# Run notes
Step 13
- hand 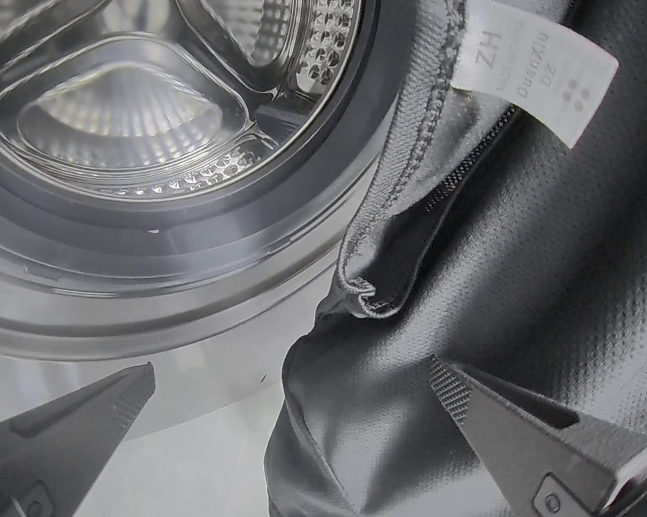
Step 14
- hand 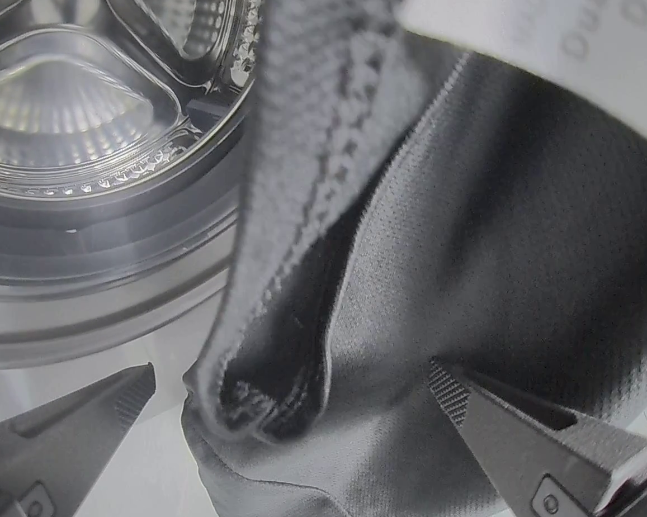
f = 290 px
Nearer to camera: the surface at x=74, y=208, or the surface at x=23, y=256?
The surface at x=23, y=256
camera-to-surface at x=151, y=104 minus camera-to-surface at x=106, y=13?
145 mm
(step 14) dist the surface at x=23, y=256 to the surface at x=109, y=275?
55 mm
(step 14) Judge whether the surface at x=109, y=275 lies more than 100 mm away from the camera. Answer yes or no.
Yes
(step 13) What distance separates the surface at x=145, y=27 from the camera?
247 mm
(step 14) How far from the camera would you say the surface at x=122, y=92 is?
311 mm
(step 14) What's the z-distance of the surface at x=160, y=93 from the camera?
357 mm
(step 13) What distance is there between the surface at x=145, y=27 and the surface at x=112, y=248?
308 mm
